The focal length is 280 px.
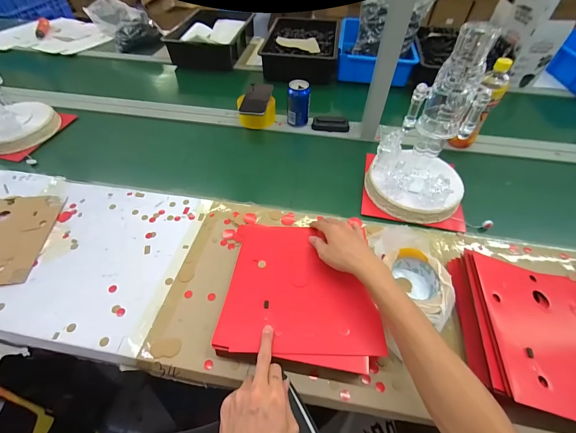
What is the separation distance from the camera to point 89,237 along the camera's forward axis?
577 mm

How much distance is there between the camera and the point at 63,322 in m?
0.47

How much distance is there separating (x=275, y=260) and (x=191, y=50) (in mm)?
973

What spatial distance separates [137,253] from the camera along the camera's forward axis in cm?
54.6

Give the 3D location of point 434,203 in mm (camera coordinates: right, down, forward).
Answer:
(304, -28, 575)

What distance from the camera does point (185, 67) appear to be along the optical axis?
1.10 metres

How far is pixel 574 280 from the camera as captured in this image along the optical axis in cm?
50.5

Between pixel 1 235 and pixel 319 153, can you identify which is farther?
pixel 319 153

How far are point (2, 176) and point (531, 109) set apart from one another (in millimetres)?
1736

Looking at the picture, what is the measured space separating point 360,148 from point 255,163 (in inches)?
12.94

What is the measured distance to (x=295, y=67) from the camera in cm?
102.3

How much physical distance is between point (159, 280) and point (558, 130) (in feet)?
5.05

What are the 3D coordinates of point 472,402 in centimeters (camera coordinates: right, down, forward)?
(19.0, 19.1, 28.5)

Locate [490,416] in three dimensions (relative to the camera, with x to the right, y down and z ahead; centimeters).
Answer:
(20.2, 20.0, 27.6)

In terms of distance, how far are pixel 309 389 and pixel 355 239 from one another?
227mm

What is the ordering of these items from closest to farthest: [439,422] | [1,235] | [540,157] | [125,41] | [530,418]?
1. [439,422]
2. [530,418]
3. [1,235]
4. [540,157]
5. [125,41]

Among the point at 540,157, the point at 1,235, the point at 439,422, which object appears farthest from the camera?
the point at 540,157

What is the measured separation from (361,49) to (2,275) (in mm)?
1162

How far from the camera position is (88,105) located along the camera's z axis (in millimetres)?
883

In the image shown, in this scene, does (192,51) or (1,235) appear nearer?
(1,235)

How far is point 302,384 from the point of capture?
1.330 feet

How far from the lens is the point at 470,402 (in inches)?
11.20

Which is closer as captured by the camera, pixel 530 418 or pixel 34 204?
pixel 530 418
